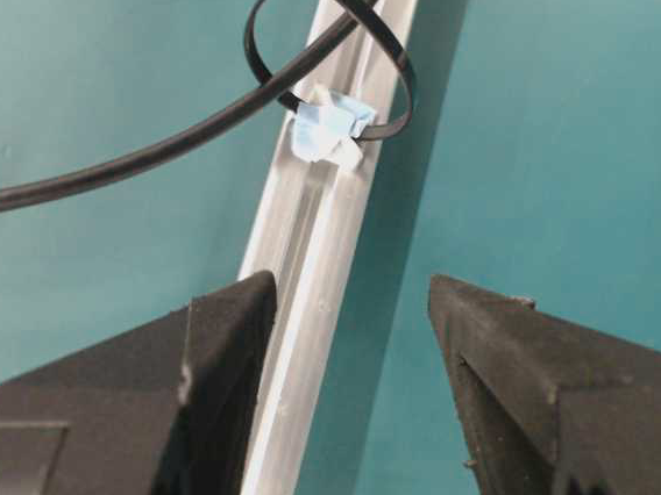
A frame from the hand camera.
Quick one: depth of the point at [83, 199]? A rough figure will do. Write numbers in words.
Two hundred thirty millimetres.
Estimate the distance between the camera and the point at [23, 425]. A rough figure will do. Write numbers in words.
Seventy-three millimetres.
I'm trying to tell which is farther from the camera, the point at [440, 27] or the point at [406, 415].
The point at [440, 27].
Which lies at a shorter distance from the camera: the point at [558, 69] or the point at [445, 485]?
The point at [445, 485].
What's the distance from my viewpoint to the point at [563, 160]? A rough figure will do. Write numbers in words.
Two hundred sixty-one millimetres.
What's the spatial distance between the point at [406, 415] and the point at [558, 69]? A rough figure will do. Write numbers in words.
One hundred thirty-six millimetres.
How far is the point at [23, 425] to the point at [83, 199]? A rough figure will do. Write numbers in words.
One hundred sixty-six millimetres.
What is the Euclidean distance between the point at [440, 27] and the point at [563, 160]? A rough figure will do. Write numbers in words.
Sixty-four millimetres.
